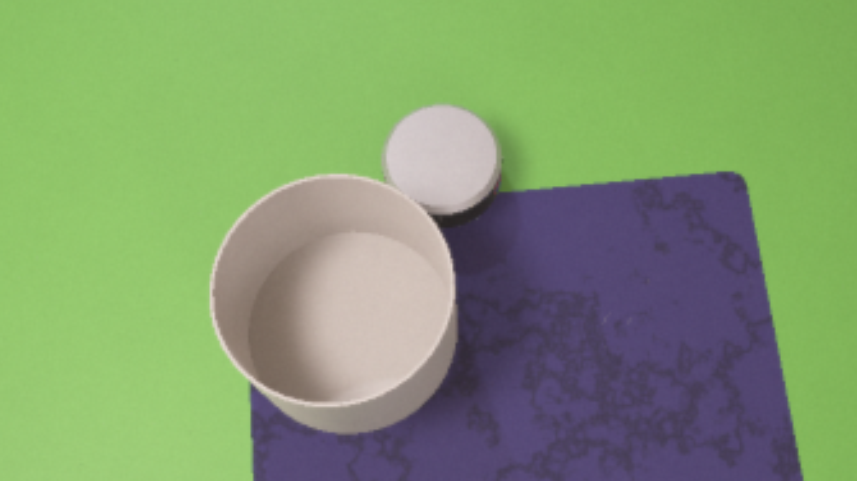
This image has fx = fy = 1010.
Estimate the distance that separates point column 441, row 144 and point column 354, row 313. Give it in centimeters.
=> 13.3
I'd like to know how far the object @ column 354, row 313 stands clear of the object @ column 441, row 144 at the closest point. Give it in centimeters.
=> 1.6
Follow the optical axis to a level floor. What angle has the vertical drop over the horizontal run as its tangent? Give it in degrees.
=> 69
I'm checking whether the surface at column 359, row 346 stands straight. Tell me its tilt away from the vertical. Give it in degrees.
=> 90
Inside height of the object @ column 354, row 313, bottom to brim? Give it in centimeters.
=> 9.2
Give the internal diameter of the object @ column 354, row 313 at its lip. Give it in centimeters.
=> 14.5
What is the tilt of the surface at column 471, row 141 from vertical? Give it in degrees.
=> 90
